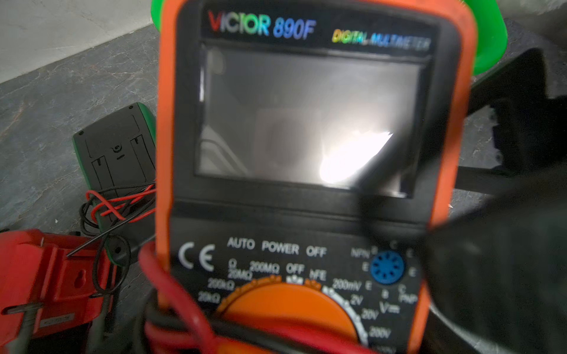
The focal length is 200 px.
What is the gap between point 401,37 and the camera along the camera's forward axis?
51 millimetres

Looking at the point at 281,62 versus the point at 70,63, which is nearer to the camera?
the point at 281,62

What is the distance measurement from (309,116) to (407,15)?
0.034 meters

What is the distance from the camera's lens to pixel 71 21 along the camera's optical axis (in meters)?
0.321

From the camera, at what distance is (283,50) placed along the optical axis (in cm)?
5.3

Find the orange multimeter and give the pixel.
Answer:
(291, 122)

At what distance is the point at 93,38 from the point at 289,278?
20.04 inches

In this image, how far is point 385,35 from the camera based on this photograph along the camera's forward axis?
52 mm

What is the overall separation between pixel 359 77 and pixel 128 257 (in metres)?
0.221

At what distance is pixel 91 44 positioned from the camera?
1.136ft

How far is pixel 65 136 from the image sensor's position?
26.8cm

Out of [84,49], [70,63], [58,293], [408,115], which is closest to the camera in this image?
[408,115]

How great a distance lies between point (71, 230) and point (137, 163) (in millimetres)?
105

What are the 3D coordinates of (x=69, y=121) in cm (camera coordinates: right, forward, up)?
(-30.0, 27.7, 6.3)

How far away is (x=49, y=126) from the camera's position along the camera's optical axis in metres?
0.273

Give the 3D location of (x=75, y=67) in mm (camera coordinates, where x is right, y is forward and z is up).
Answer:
(-332, 316, 152)

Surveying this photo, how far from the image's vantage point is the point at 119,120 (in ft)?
0.792
